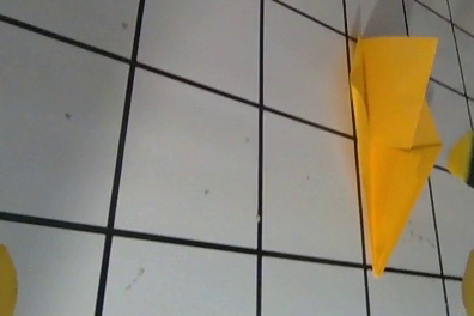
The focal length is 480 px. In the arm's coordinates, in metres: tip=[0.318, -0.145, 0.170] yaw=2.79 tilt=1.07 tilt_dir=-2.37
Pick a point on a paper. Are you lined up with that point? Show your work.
Paper: pixel (399, 143)
Spot straight below the gripper: (15, 300)
Gap right in the picture ≈ 0.262 m
Gap up in the picture ≈ 0.122 m
Picture right, in the arm's axes = (cos(yaw), sin(yaw)) = (cos(2.79), sin(2.79)) = (-0.939, 0.344)
Picture up, in the arm's axes = (-sin(yaw), cos(yaw)) = (-0.344, -0.939)
Move = gap right * picture right + gap up * picture up = 0.262 * (-0.939, 0.344) + 0.122 * (-0.344, -0.939) = (-0.288, -0.024) m
Target = tip + move = (0.318, -0.145) + (-0.288, -0.024) = (0.030, -0.169) m
Distance to move = sqrt((-0.288)^2 + (-0.024)^2) = 0.289 m
Lined up (within 0.02 m)? 0.289 >= 0.02, so no
